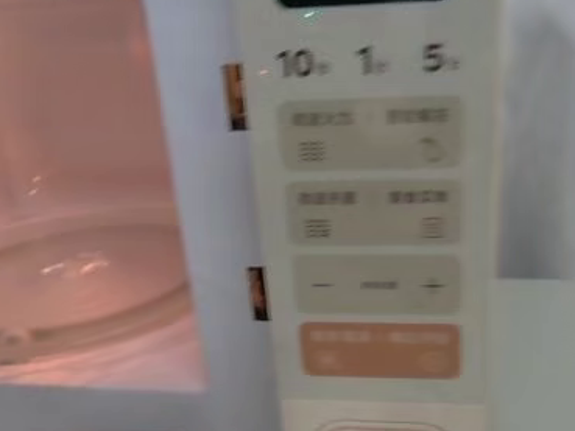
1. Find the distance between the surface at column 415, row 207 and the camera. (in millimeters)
around 200 mm
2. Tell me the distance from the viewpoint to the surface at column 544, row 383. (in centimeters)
around 32.7 cm
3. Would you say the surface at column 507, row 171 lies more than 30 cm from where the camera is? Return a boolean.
true
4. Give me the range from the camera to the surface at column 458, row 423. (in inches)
around 8.8 in
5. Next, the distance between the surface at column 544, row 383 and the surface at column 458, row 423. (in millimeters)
around 131 mm
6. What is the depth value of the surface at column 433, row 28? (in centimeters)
around 18.1 cm
